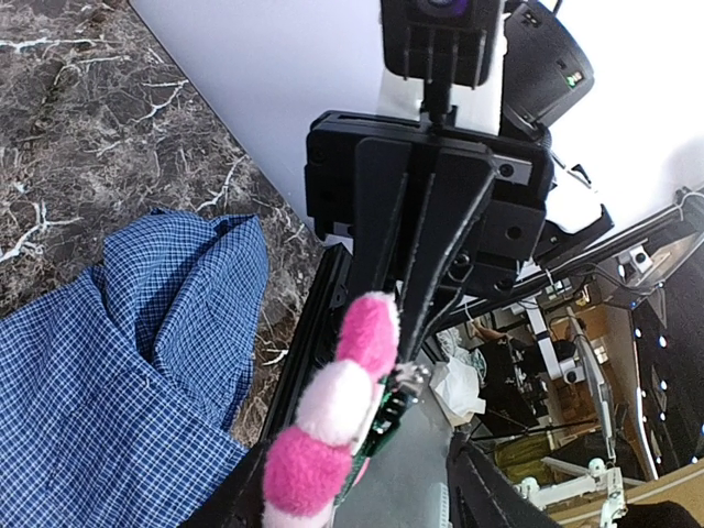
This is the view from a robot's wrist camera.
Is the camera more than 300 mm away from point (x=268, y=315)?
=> yes
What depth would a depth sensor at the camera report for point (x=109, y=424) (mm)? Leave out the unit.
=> 197
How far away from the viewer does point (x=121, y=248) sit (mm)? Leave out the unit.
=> 278
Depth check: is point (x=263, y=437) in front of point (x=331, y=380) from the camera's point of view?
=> no
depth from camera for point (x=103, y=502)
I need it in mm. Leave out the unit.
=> 171
